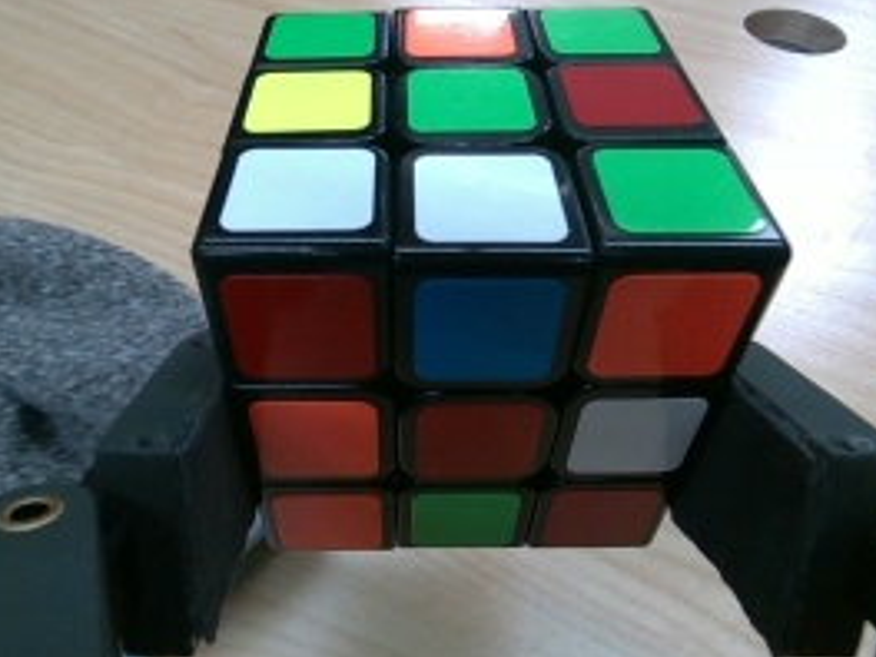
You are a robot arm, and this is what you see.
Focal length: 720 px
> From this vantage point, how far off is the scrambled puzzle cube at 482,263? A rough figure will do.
Around 7 cm.
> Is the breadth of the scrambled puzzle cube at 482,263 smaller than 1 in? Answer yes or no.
No.
